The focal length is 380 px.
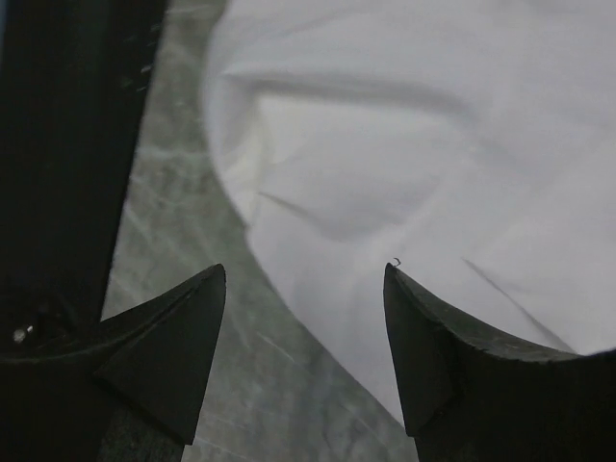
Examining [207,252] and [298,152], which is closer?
[298,152]

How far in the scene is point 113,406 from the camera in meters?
0.069

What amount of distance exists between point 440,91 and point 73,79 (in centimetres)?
24.0

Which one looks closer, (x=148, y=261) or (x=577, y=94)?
(x=577, y=94)

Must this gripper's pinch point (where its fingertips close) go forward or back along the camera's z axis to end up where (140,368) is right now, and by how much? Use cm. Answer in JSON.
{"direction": "back", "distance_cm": 7.0}

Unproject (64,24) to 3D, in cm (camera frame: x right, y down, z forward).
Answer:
(-16.9, -13.7, 25.1)

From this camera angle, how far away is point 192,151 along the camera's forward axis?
246 mm

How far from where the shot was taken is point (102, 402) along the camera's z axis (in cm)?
6.6

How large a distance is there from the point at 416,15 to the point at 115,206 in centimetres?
22.7

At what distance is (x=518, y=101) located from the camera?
19.8cm

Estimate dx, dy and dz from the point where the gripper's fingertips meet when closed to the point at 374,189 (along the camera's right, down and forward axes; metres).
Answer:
(0.040, -0.042, 0.073)

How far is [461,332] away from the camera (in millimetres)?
83

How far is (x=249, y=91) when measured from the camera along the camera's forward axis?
23.2 cm

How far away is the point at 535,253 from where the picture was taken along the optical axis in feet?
0.676

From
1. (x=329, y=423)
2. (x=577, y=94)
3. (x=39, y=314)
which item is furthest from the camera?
(x=39, y=314)

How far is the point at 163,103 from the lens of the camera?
247mm

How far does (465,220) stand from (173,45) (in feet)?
0.688

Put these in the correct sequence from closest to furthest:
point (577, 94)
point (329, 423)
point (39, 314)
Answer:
point (577, 94), point (329, 423), point (39, 314)

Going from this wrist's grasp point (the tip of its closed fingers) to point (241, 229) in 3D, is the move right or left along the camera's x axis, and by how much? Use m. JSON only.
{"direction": "left", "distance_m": 0.043}

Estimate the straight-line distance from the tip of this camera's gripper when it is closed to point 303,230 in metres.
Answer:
0.088

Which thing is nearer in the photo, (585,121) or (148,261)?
(585,121)

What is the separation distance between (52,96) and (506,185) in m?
0.301

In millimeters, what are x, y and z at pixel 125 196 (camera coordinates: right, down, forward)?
(-132, -22, 263)

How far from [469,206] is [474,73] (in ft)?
0.234

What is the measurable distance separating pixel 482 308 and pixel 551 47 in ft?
0.469

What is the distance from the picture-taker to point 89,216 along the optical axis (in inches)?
10.56

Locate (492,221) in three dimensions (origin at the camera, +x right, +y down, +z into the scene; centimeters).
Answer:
(9.8, -0.4, 20.9)
